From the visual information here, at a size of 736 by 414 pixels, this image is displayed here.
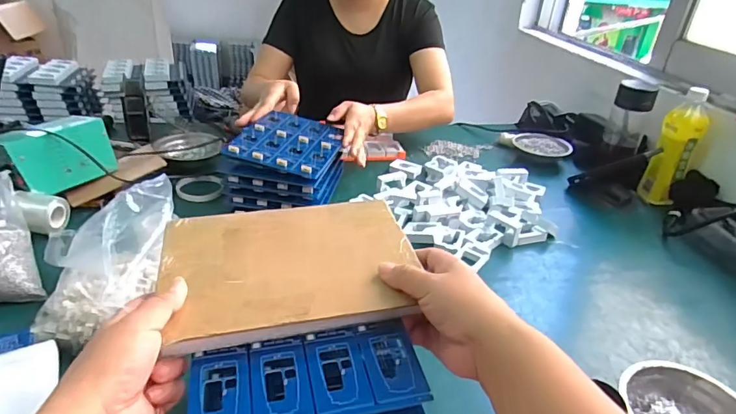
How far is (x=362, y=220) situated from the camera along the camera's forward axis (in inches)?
18.06

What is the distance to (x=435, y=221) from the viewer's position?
0.752m

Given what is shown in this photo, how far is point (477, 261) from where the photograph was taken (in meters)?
0.697

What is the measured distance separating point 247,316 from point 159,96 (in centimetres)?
94.2

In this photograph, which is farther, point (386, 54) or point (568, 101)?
point (568, 101)

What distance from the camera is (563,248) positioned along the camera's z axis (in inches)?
29.94

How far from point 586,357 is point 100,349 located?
1.677ft

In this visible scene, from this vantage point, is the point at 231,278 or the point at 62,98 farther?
the point at 62,98

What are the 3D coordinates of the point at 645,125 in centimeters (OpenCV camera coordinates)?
(55.3, -16.1, 94.1)

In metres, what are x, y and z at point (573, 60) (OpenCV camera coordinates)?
(0.517, -0.368, 1.192)

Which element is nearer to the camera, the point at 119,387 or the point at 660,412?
the point at 119,387

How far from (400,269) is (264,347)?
0.120 m

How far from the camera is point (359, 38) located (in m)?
1.081

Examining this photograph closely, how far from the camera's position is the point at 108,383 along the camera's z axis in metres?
0.281

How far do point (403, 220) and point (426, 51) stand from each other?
49.1 centimetres

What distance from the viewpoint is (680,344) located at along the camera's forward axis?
0.591 metres

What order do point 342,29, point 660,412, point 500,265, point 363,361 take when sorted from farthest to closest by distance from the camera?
point 342,29
point 500,265
point 660,412
point 363,361

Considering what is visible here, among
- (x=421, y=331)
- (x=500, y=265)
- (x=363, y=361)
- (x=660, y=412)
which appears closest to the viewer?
(x=363, y=361)

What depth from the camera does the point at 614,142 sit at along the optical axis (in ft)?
3.111

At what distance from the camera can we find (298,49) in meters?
1.123

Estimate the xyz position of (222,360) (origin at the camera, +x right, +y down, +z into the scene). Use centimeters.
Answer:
(-10.5, 11.1, 34.3)

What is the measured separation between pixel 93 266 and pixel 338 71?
0.727 meters

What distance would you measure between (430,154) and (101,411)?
2.771ft
